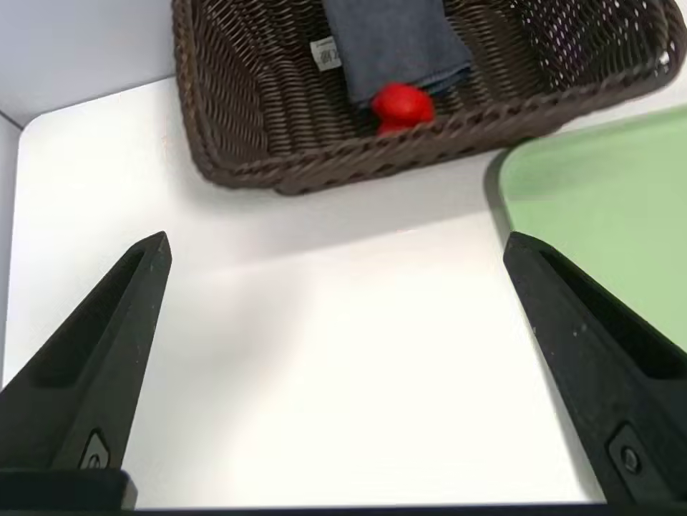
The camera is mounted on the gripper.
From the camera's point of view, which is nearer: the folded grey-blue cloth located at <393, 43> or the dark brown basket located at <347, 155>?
the dark brown basket
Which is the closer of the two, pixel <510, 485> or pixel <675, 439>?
pixel <675, 439>
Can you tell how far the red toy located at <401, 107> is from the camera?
331 mm
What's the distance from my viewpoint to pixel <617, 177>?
355 mm
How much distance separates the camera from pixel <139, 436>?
338 mm
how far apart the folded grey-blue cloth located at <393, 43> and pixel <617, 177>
191 mm
